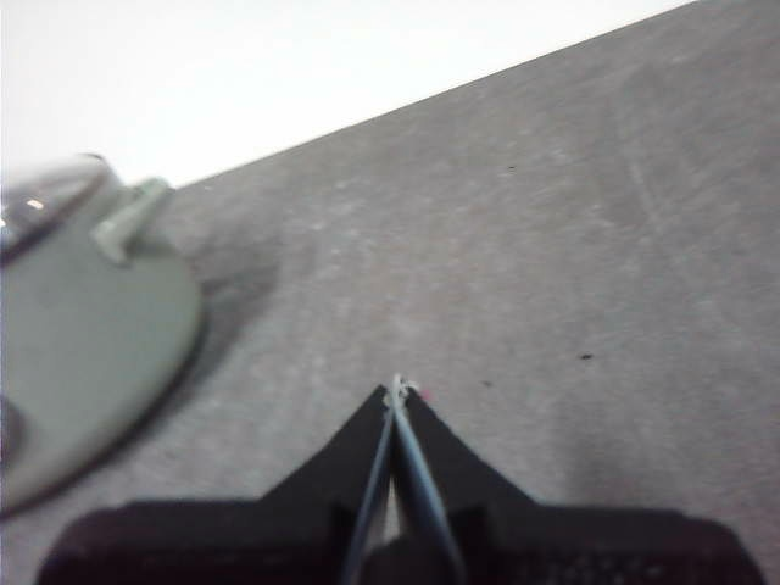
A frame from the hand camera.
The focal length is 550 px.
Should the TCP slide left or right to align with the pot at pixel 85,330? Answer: left
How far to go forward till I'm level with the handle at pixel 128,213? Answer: 21.2 cm
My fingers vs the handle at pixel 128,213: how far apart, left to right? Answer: 16.2 cm left
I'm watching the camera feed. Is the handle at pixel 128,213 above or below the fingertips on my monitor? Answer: above
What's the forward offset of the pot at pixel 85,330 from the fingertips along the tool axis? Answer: 17.2 cm
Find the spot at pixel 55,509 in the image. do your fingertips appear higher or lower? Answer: higher
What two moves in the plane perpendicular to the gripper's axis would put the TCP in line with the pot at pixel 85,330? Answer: 17.9 cm left, 6.3 cm down
